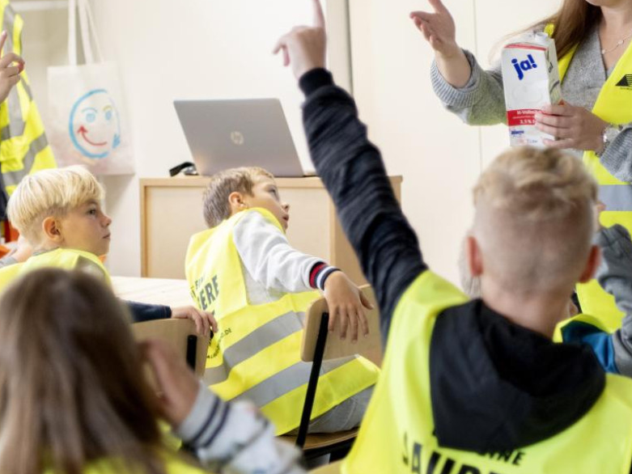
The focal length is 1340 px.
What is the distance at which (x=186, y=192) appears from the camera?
15.4 feet

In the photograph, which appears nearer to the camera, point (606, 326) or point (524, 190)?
point (524, 190)

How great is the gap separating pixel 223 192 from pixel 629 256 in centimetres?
172

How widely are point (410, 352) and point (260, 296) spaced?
160cm

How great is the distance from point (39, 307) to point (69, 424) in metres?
0.11

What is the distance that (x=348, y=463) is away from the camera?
5.18 feet

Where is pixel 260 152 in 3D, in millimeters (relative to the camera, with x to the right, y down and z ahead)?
(-181, -278, 4401)

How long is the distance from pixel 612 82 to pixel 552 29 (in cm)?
21

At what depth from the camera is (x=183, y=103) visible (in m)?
4.34

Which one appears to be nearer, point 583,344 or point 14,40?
point 583,344

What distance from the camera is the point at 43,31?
19.2 ft

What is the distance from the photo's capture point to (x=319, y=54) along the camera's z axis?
1704 mm

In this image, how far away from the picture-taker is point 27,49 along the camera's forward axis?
5.76 m

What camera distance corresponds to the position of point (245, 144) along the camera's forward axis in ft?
14.4

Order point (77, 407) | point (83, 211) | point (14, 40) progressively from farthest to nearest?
point (14, 40), point (83, 211), point (77, 407)

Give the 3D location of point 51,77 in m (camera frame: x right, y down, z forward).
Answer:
(-1.06, -0.64, 5.33)

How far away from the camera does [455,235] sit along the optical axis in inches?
204

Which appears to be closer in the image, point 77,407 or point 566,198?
point 77,407

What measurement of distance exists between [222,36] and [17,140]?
948 mm

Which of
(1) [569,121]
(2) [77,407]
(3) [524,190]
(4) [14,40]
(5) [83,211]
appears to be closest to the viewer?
(2) [77,407]

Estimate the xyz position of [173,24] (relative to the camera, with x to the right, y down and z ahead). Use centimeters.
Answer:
(-59, -88, 554)

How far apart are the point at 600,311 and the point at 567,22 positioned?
1.72 ft

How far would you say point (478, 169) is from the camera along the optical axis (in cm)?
519
